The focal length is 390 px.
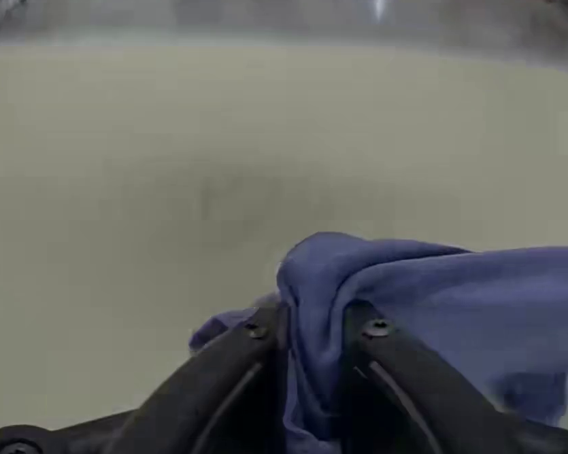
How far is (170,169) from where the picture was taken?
61.4cm

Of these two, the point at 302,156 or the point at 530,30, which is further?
the point at 530,30

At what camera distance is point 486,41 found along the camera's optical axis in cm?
203.1

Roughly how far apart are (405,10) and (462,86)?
173.0 cm

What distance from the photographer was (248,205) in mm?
587

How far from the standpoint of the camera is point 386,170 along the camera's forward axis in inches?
25.58

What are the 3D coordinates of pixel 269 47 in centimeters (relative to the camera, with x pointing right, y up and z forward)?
(-3.8, 42.2, 84.5)

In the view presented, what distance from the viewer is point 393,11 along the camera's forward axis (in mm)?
2113

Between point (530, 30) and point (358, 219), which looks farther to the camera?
point (530, 30)

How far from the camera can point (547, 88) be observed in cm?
86.2

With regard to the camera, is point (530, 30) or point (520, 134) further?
point (530, 30)

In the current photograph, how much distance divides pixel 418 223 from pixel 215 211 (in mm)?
313

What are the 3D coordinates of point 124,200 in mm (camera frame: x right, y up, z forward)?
(-248, 32, 573)

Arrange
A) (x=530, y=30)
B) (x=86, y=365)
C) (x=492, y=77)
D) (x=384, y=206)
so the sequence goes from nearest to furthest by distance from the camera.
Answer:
(x=86, y=365), (x=384, y=206), (x=492, y=77), (x=530, y=30)

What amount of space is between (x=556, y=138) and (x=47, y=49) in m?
1.263

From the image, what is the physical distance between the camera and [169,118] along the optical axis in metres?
0.681

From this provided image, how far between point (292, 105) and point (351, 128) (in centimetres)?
12.7

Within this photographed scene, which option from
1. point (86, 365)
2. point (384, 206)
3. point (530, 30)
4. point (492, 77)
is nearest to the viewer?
point (86, 365)

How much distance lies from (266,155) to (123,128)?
272 mm

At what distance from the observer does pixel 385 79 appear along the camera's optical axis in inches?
31.87

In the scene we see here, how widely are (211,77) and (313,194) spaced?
1.179 ft

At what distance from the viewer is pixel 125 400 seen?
41.8cm

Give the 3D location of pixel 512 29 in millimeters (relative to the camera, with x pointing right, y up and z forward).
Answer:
(1661, 1347, 2195)
